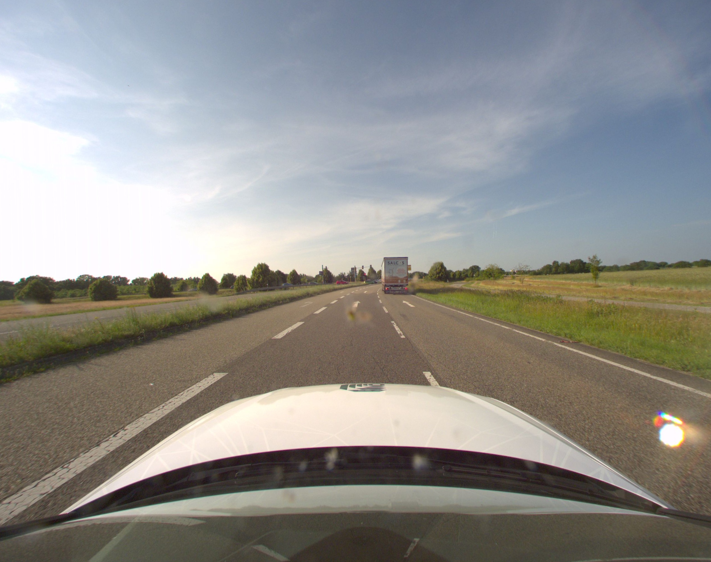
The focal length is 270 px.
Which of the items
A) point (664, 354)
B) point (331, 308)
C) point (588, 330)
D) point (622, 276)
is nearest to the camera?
point (664, 354)

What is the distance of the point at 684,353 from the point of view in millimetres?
4897

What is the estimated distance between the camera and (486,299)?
17308 millimetres

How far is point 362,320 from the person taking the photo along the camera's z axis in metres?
10.8

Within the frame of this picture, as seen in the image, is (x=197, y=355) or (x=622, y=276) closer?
(x=197, y=355)

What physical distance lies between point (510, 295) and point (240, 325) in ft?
45.6

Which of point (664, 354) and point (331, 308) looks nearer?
point (664, 354)

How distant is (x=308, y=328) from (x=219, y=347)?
3.13 m

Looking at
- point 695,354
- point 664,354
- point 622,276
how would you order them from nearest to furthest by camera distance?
point 695,354 < point 664,354 < point 622,276

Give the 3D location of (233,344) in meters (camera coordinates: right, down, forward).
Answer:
(-3.08, 1.57, 6.95)

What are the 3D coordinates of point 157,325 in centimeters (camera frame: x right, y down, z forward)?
(-612, 136, 854)

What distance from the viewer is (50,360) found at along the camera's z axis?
5.41 meters

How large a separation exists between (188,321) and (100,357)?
3.81m

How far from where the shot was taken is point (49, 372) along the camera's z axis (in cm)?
495

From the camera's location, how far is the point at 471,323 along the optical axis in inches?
378

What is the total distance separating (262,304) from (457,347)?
13.3 m

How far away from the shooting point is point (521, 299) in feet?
55.7

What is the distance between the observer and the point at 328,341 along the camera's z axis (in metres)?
7.02

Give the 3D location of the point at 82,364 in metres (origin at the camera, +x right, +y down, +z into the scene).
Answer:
(-5.35, 1.62, 5.43)

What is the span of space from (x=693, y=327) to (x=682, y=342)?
8.75 ft

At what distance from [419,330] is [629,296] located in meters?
22.5

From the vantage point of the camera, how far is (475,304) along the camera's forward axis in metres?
15.8
